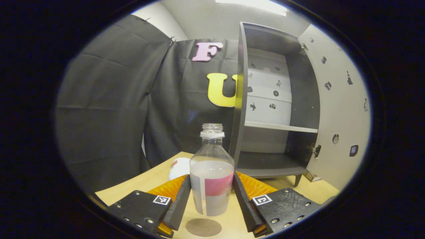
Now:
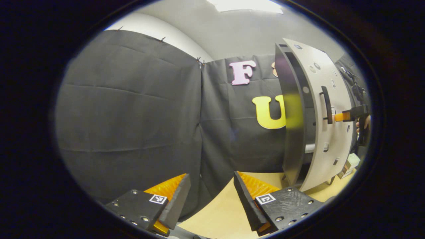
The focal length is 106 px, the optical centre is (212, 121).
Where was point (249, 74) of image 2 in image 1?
[212, 53]
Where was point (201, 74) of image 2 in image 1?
[167, 49]
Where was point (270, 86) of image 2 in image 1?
[230, 66]
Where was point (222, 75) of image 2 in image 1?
[186, 52]
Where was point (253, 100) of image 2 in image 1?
[208, 75]
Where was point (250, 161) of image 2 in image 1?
[195, 140]
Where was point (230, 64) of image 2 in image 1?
[197, 43]
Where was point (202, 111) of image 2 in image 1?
[155, 82]
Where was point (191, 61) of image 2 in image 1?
[162, 39]
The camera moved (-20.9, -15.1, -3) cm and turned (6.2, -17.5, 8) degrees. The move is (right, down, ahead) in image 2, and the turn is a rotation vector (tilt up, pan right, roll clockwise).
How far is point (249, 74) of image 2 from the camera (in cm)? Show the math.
Match in image 1: (212, 53)
Lens distortion: too large to triangulate
Estimated depth ≈ 95.6 cm
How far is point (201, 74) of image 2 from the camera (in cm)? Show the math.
Match in image 1: (167, 49)
Lens distortion: too large to triangulate
Estimated depth ≈ 116.5 cm
